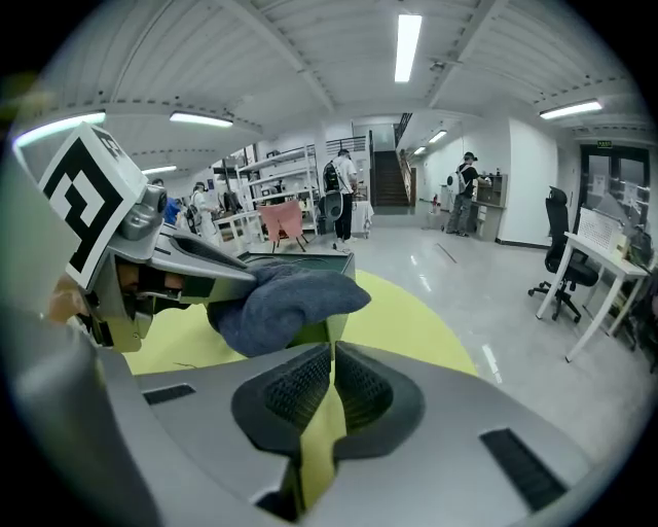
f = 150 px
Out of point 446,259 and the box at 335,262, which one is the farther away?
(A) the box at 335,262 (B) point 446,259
(B) point 446,259
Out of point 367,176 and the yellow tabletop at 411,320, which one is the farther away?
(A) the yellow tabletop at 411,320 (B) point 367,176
(B) point 367,176
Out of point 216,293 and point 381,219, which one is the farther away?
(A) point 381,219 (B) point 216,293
(A) point 381,219
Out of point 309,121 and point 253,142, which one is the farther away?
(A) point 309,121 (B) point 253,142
(B) point 253,142
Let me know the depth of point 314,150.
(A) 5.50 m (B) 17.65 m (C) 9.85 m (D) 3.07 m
(D) 3.07 m
